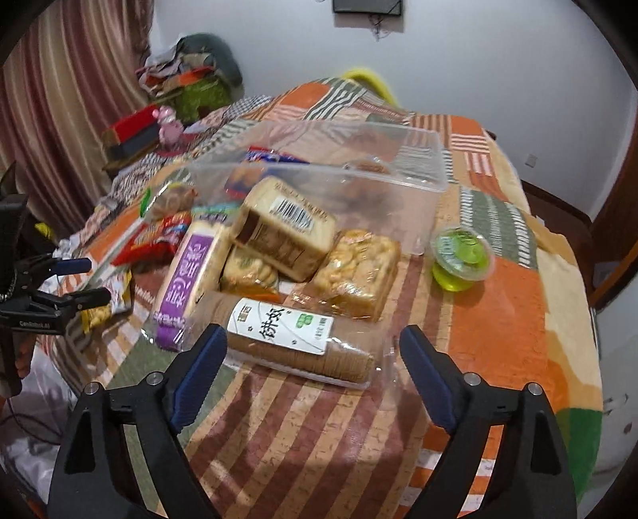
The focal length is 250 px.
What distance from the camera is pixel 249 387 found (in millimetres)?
137

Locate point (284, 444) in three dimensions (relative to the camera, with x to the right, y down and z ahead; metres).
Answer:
(-0.015, 0.100, 0.111)

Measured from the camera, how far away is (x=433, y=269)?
184mm

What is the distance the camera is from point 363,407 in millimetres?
122

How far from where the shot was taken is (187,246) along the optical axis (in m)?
0.183

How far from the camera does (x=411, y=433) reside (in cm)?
10.5

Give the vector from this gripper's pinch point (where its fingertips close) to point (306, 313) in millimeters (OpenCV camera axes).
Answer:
(-4, -9, 10)

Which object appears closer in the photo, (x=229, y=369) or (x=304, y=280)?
(x=229, y=369)

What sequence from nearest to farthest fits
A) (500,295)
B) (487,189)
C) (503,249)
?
(500,295), (503,249), (487,189)

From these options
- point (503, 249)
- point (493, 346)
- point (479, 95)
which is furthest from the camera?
point (479, 95)

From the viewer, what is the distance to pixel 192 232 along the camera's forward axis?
190 mm

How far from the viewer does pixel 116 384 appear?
0.461 ft

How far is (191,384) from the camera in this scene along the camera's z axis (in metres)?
0.070

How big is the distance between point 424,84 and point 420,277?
151.6 cm

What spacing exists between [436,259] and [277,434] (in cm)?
15.8

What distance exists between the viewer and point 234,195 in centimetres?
23.6

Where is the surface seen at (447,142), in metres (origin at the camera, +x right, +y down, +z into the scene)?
(0.335, -0.304, 0.488)

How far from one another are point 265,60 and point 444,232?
1761 mm

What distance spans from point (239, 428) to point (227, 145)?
0.295 m

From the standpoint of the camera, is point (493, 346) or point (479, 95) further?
point (479, 95)

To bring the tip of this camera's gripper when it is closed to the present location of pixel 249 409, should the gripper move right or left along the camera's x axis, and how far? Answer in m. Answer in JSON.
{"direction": "left", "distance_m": 0.039}

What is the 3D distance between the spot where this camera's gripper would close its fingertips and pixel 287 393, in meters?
0.043

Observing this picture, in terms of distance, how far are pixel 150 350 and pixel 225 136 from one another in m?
0.601

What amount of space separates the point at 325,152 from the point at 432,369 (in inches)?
12.74

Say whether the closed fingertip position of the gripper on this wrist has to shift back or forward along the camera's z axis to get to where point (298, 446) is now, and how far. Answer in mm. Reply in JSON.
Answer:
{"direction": "back", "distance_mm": 20}

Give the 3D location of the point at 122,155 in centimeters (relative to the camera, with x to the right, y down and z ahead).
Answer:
(-86.7, -50.2, 79.4)

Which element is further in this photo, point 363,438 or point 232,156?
point 232,156
